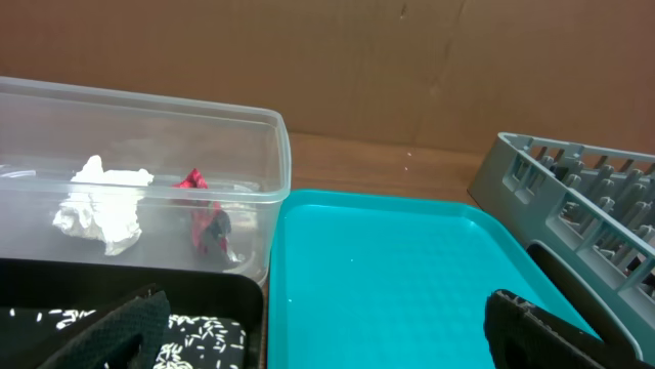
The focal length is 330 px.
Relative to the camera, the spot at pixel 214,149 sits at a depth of 39.8 cm.
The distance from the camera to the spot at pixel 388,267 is 35.2 cm.
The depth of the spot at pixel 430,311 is 31.0 cm.
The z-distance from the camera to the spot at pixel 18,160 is 36.9 cm.
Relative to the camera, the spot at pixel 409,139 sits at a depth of 66.1 cm.
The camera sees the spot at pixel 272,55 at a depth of 54.5 cm.
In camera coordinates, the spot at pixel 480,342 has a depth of 29.0 cm.
